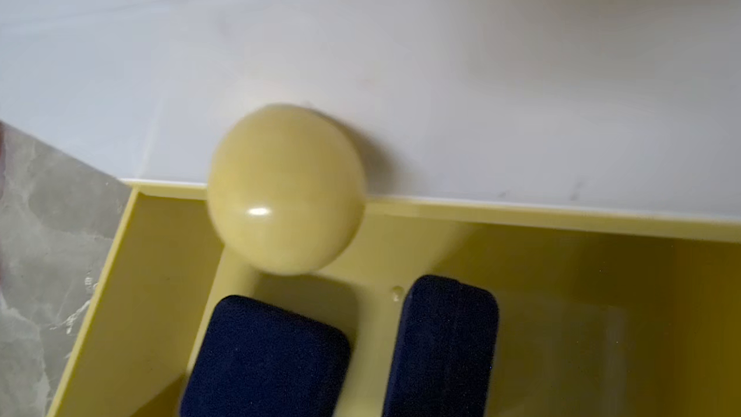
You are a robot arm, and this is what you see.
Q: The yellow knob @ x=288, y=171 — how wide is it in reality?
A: That'd be about 2.7 cm.
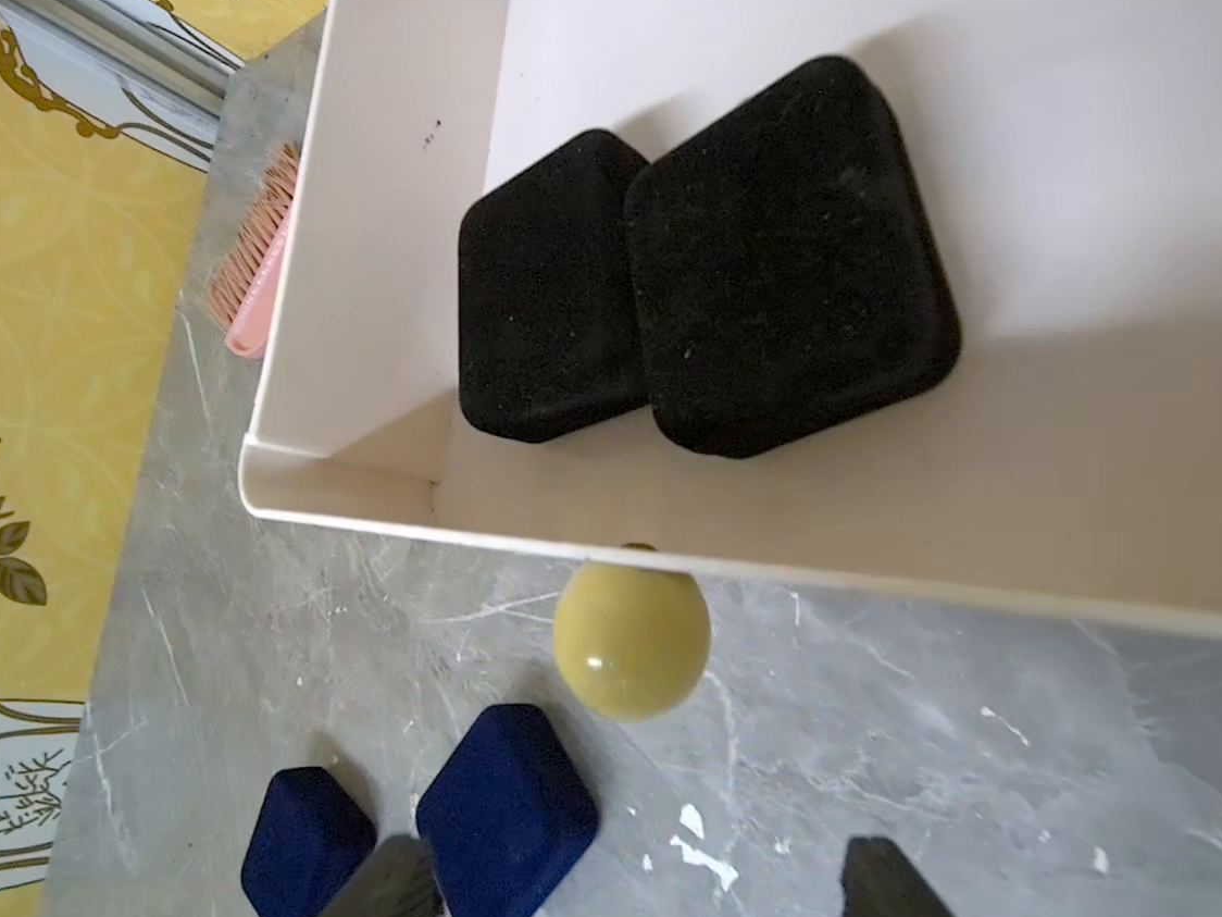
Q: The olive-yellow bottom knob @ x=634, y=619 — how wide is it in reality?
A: That'd be about 2.9 cm.
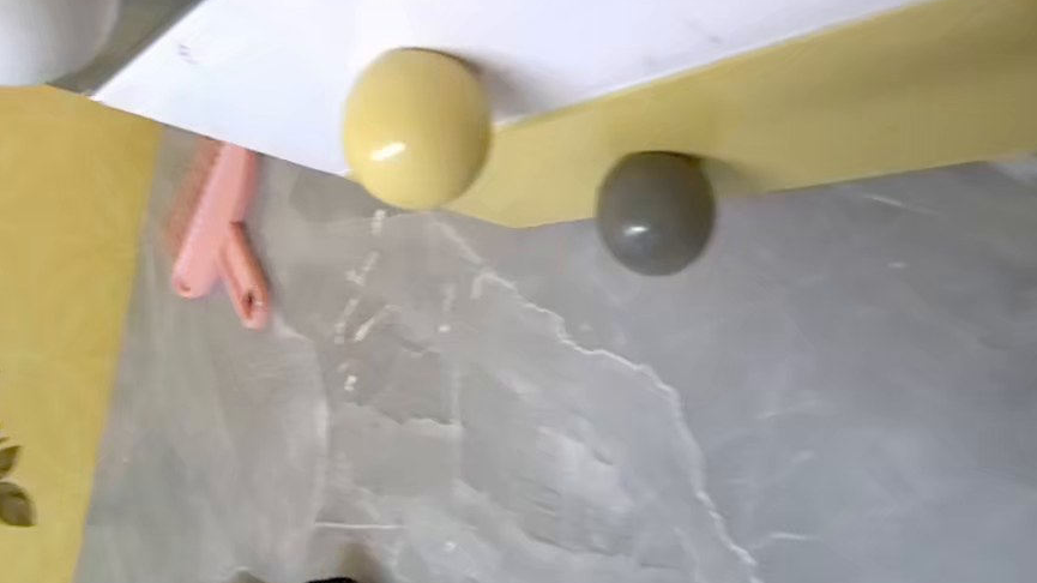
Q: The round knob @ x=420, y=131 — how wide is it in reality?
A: That'd be about 2.8 cm.
